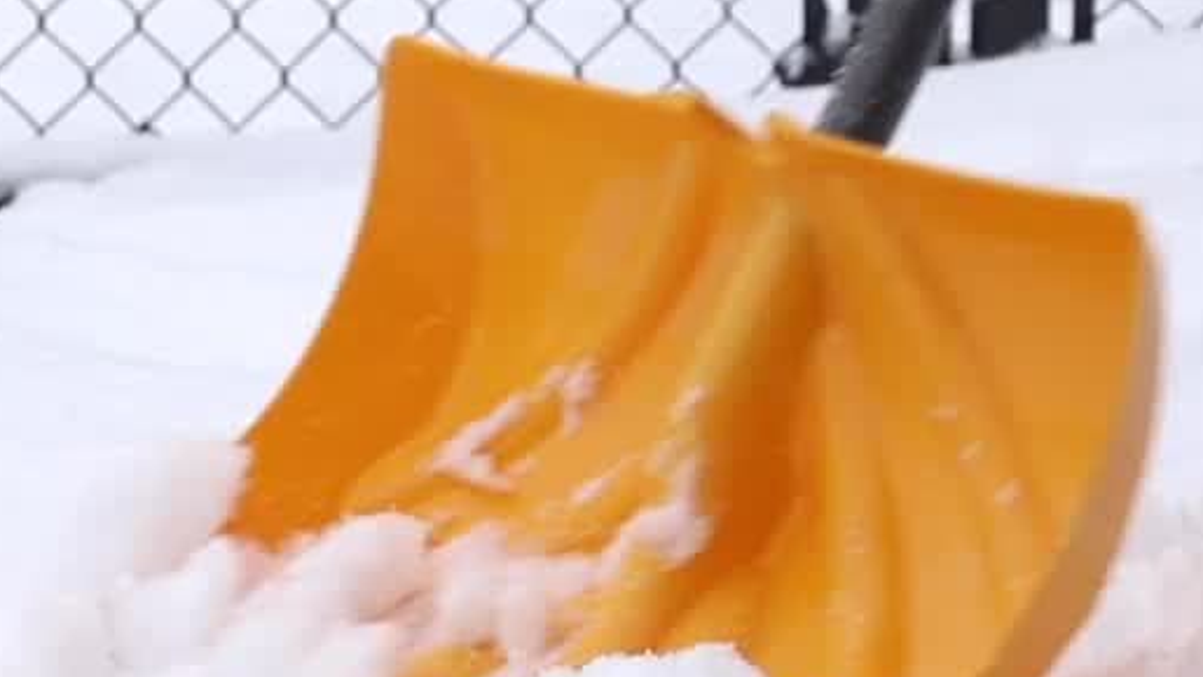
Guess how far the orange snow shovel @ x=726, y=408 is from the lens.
8.6 ft
